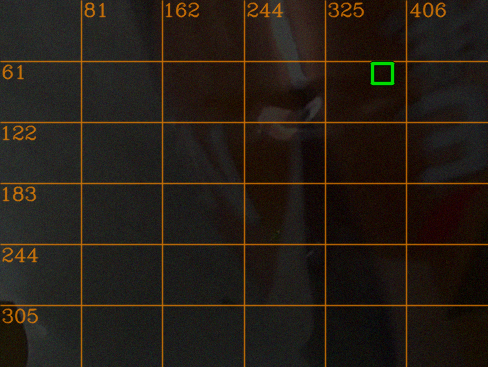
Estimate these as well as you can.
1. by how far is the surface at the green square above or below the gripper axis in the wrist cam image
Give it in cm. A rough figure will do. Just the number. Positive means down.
-6
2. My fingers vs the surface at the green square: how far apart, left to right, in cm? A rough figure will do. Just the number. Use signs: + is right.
+1
